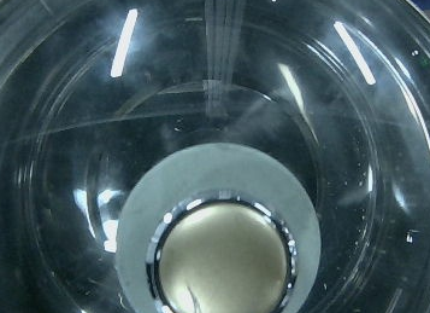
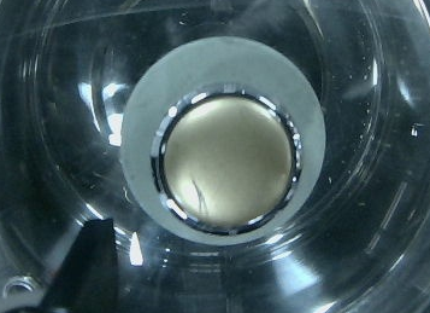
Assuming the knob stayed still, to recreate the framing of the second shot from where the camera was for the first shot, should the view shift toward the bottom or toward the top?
toward the bottom
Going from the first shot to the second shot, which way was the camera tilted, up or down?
down
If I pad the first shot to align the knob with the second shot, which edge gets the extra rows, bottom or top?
bottom
